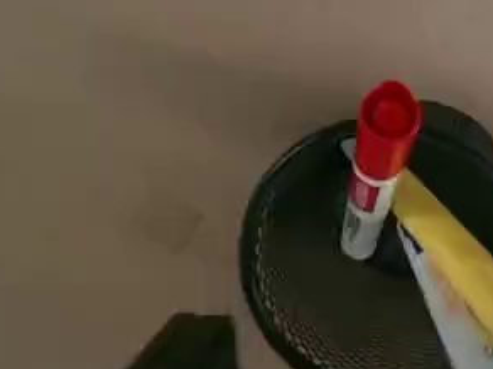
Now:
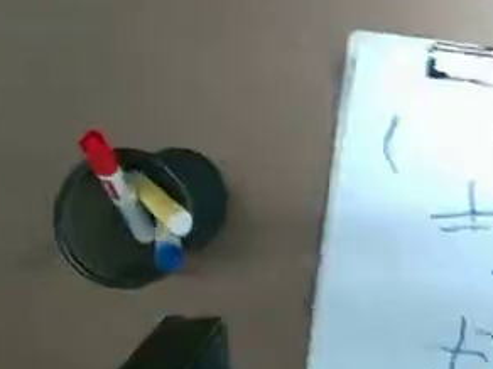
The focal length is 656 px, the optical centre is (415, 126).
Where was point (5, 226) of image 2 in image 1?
[130, 155]
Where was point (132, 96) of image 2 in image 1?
out of view
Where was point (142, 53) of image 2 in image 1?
out of view
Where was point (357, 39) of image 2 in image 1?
out of view
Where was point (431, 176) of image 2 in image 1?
out of view
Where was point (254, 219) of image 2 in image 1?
out of view
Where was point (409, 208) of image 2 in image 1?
out of view
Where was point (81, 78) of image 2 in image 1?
out of view
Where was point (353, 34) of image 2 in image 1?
out of view
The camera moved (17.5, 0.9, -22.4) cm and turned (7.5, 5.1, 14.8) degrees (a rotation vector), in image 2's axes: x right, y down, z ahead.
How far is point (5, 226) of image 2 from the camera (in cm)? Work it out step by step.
Same point in image 1: (130, 155)
Lens distortion: small
Without the rotation = (130, 155) rotated by (-7.5, -5.1, -14.8) degrees = (81, 330)
Shift in y = 330 - 226 = 104 px
Pixels from centre = 330 - 126 = 204 px
Depth = (focal length * move down - pixels from centre * move ahead) / shift = (656 * 0.9 - 204 * (-22.4)) / 104 = (590.4 - (-4569.6)) / 104 = 5160 / 104 = 49.6 cm
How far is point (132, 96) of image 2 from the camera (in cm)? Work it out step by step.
Same point in image 1: out of view, so can't triangulate
Depth ~ 50.5 cm
